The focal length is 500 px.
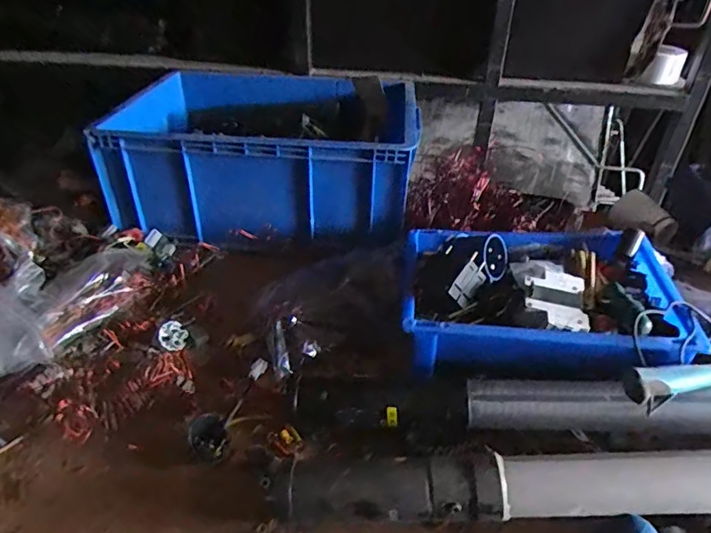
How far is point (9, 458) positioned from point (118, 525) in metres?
0.152

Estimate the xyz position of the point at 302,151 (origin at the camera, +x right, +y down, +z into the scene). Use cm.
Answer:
(-7.5, -16.3, 71.0)

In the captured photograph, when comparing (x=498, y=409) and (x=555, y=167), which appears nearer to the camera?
(x=498, y=409)

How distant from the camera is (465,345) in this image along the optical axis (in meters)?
0.553

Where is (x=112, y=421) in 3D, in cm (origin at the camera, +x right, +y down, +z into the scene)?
(-25.4, 16.2, 51.8)

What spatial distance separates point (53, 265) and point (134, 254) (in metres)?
0.180

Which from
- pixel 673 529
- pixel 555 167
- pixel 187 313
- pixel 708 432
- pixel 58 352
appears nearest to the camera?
pixel 673 529

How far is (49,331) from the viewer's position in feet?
1.884

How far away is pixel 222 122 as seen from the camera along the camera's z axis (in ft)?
2.899

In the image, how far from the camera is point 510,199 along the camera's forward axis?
77.9 cm

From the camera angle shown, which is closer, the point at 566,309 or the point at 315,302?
the point at 566,309

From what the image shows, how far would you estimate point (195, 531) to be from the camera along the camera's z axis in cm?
45.7

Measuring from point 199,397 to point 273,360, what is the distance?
97 mm

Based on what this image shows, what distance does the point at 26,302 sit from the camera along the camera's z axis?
23.14 inches

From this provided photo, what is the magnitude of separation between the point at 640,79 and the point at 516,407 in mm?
800

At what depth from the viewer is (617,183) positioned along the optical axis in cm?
126.5

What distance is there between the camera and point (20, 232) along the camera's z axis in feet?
2.406

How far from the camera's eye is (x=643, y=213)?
830 mm

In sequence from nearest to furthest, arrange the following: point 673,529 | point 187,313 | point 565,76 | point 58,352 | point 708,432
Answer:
point 673,529 < point 708,432 < point 58,352 < point 187,313 < point 565,76

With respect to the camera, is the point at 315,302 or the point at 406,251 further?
the point at 406,251

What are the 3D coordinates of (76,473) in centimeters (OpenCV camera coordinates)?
(-27.4, 20.4, 48.8)

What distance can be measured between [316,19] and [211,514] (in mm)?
845

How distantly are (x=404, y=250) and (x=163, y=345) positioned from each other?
335 mm
